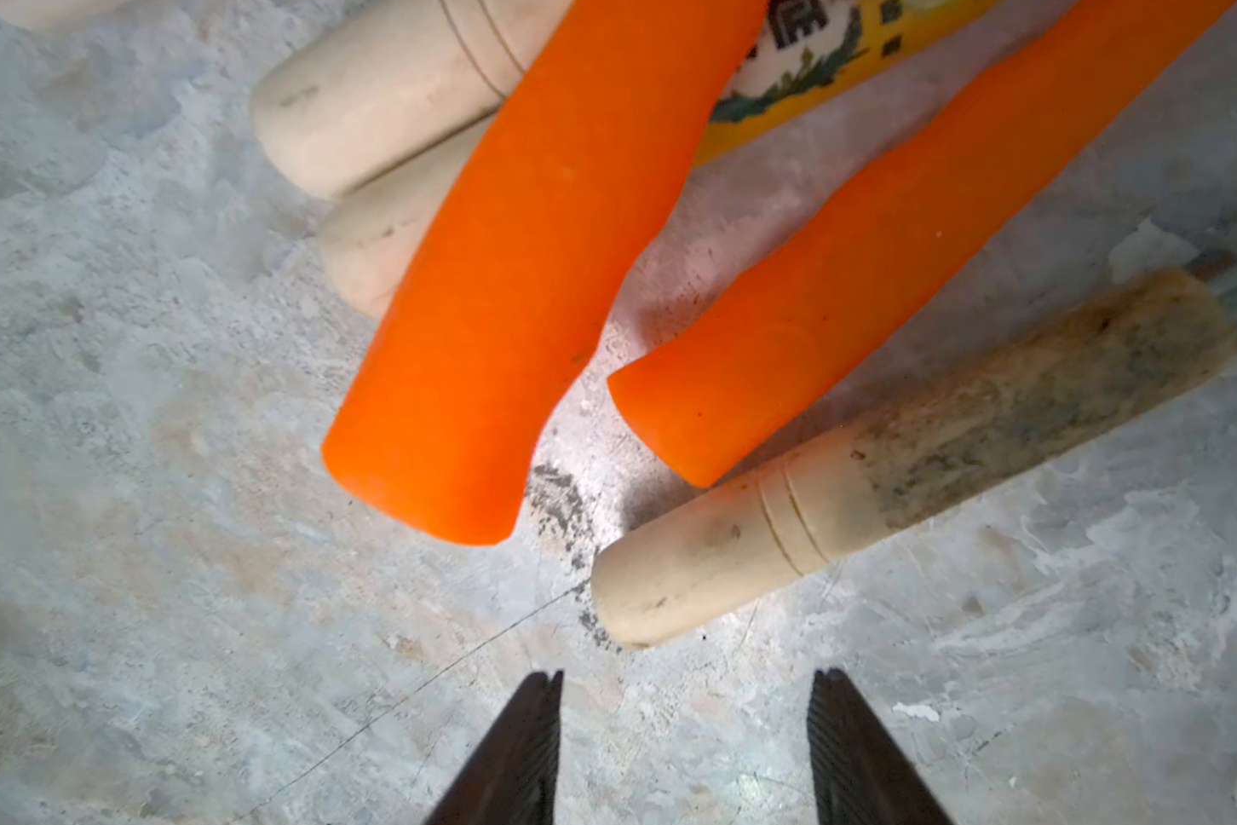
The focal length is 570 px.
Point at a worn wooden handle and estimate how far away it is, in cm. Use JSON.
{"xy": [929, 447], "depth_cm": 10.5}
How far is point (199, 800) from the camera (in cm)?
20.2
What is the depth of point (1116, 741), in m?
0.14
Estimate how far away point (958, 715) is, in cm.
14.6
